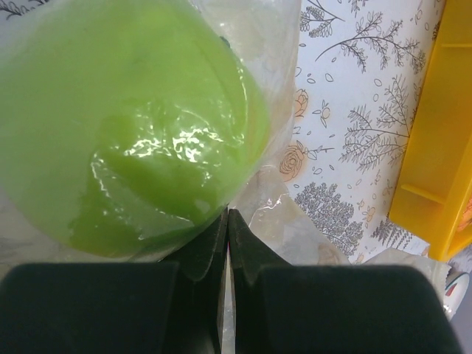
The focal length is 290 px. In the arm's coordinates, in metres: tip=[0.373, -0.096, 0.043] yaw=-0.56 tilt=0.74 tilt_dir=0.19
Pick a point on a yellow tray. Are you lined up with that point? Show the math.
Yellow tray: pixel (433, 192)
Going straight down, the gripper lands at: (203, 195)
Gap right in the picture ≈ 0.205 m
Gap up in the picture ≈ -0.034 m
Picture right, in the arm's axes = (cos(yaw), sin(yaw)) = (cos(-0.56), sin(-0.56)) = (0.847, -0.531)
Picture up, in the arm's axes = (-sin(yaw), cos(yaw)) = (0.531, 0.847)
Move = gap right × picture right + gap up × picture up = 0.205 × (0.847, -0.531) + (-0.034) × (0.531, 0.847) = (0.156, -0.138) m
Target = tip + move = (0.373, -0.096) + (0.156, -0.138) = (0.529, -0.234) m
Length of the move = √(0.156² + (-0.138)²) = 0.208 m
Lined up (within 0.02 m)? 0.208 ≥ 0.02, so no
